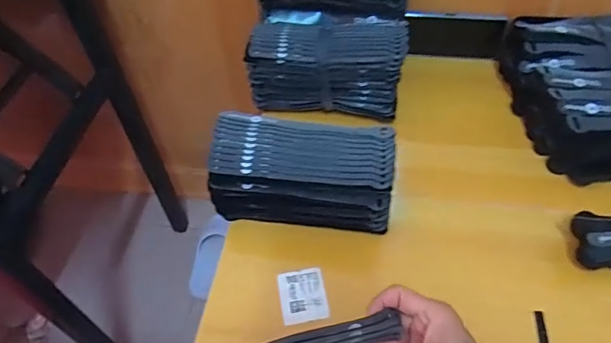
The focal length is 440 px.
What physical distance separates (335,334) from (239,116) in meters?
0.272

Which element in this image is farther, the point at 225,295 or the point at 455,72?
the point at 455,72

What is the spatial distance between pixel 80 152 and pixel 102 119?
9.6 cm

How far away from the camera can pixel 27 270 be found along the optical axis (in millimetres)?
609

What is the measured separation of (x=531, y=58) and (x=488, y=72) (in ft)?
0.189

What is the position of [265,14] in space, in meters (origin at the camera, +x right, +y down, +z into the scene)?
(-0.058, -0.227, 0.643)

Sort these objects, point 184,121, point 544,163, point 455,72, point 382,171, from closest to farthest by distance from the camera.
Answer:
point 382,171 → point 544,163 → point 455,72 → point 184,121

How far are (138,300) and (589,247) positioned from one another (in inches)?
37.19

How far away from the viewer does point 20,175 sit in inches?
22.82

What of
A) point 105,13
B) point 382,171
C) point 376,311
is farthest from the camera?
point 105,13

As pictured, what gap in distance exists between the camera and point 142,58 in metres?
0.847

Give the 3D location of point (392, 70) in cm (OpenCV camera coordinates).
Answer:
(11.0, -12.9, 56.2)

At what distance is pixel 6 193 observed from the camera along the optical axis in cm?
56.0

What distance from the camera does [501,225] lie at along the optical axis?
1.760 feet

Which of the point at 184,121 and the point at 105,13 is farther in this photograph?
the point at 184,121

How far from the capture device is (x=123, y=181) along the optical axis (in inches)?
45.51

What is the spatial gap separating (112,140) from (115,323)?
17.34 inches

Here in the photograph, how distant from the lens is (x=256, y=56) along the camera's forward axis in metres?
0.583

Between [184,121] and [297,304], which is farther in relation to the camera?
[184,121]

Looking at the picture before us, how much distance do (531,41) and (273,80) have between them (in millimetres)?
358

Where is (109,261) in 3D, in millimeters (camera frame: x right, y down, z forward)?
(-482, 221, 1089)

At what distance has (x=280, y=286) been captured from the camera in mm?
486

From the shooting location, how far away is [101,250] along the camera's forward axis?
3.591 ft
